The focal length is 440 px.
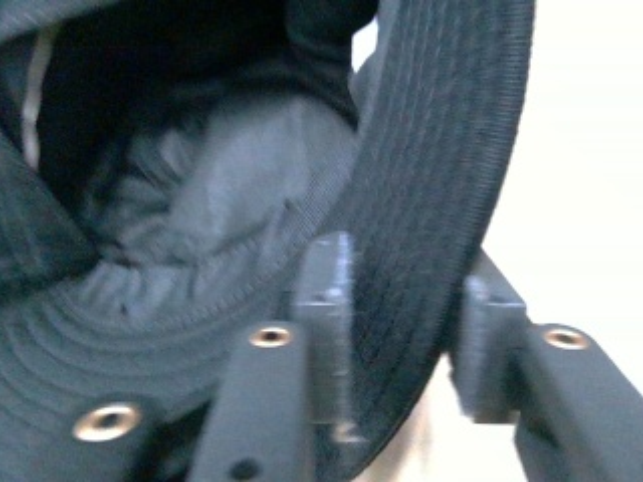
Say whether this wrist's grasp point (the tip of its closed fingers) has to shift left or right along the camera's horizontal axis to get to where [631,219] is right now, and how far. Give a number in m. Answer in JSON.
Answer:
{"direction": "right", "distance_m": 0.091}

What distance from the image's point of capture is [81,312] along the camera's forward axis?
0.657 feet

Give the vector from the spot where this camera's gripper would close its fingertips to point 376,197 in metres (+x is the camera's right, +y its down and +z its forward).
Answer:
(-0.003, -0.019, 0.006)

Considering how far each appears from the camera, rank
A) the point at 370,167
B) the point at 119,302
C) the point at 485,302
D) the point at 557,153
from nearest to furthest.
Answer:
the point at 485,302 → the point at 370,167 → the point at 557,153 → the point at 119,302

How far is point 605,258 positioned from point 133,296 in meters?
0.195

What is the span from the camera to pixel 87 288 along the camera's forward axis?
0.700 feet

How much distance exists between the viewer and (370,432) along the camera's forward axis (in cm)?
9.6

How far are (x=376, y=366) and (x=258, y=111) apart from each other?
0.180 m

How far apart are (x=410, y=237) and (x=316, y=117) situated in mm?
147

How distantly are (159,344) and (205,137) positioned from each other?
0.122 m

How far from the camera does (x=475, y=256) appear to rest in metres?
0.085

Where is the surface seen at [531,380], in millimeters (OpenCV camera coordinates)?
(30, 20, 60)

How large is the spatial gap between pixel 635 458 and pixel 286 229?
0.167 meters

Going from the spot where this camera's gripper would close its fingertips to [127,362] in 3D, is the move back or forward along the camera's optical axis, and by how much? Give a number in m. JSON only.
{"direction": "forward", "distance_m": 0.060}

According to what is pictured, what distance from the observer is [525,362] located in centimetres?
6.3

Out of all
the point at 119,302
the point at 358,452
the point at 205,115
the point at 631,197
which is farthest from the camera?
the point at 205,115

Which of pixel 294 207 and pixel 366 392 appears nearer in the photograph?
pixel 366 392

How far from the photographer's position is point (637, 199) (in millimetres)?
147

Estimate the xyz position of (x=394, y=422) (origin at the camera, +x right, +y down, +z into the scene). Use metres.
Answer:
(0.016, 0.039, 0.093)

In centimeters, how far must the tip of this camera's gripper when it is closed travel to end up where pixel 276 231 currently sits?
9.9

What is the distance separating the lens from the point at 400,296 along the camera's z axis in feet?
0.321

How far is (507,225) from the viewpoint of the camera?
0.164 meters

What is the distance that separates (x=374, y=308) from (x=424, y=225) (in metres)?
0.023

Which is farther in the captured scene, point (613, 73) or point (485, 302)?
point (613, 73)

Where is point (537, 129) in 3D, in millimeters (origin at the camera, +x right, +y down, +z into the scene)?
(92, -47, 178)

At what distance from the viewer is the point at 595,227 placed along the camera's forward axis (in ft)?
0.489

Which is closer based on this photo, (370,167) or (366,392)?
(366,392)
